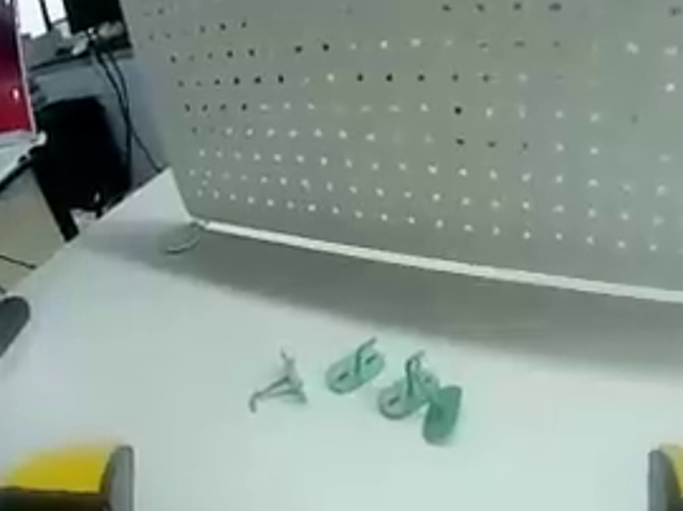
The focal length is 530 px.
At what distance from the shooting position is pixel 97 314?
0.52 metres

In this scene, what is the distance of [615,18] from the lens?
27.8 cm

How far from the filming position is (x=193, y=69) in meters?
0.48

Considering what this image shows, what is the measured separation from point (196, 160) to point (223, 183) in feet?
0.14

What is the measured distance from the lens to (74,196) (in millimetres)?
2583

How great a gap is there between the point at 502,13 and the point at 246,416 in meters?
0.34

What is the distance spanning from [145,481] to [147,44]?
408 millimetres

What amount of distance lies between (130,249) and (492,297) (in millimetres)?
425

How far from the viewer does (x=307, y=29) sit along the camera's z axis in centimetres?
39.4

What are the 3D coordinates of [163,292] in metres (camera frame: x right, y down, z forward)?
(-0.184, 0.040, 0.531)

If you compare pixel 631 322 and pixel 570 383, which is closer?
pixel 570 383

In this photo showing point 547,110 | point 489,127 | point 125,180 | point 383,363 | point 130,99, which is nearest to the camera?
point 547,110

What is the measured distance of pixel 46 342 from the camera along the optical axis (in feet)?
1.63

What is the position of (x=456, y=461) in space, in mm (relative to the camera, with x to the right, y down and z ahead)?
(71, 132, 317)

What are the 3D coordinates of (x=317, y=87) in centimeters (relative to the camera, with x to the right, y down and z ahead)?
(-2.1, -13.7, 42.4)

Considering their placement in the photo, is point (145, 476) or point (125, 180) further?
point (125, 180)

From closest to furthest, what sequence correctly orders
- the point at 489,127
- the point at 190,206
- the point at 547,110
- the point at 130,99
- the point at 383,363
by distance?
the point at 547,110
the point at 489,127
the point at 383,363
the point at 190,206
the point at 130,99

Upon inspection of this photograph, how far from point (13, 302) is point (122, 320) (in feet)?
0.54

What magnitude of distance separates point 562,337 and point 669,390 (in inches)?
3.69

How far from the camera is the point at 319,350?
0.42m

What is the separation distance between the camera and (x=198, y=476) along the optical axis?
1.120 feet

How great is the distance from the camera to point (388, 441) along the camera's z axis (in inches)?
13.45

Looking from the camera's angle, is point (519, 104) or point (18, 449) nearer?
point (519, 104)
